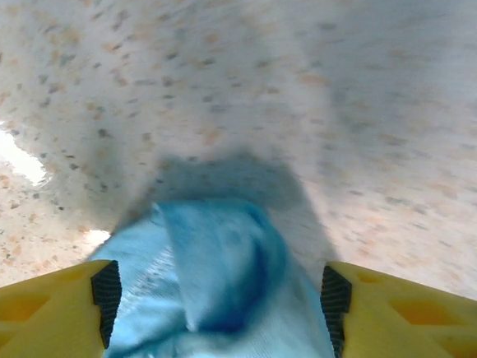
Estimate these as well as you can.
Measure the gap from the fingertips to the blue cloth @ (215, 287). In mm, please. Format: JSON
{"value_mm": 6}
